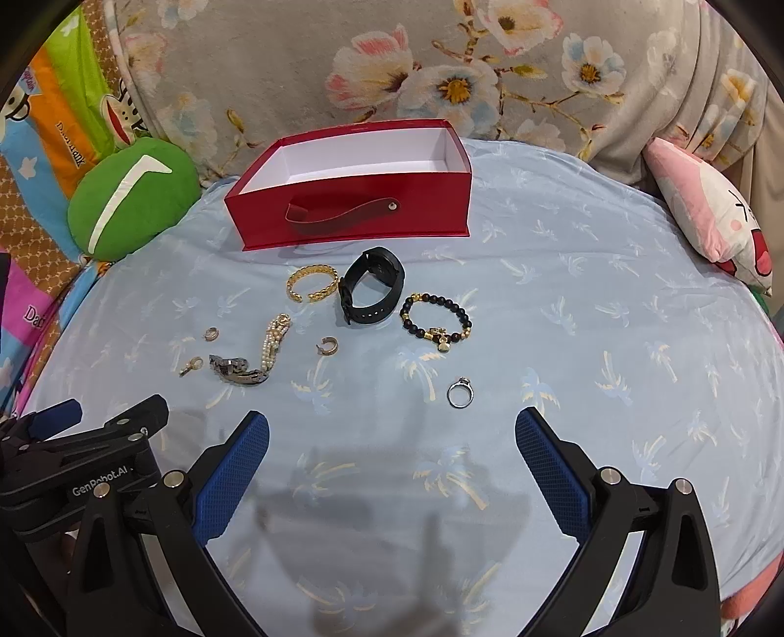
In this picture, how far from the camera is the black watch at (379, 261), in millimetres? 299 millimetres
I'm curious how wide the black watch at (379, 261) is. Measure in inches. 3.0 inches
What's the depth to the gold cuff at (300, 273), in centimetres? 34.2 centimetres
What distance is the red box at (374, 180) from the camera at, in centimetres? 32.2 centimetres
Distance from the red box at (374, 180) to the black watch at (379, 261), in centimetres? 10.8 centimetres
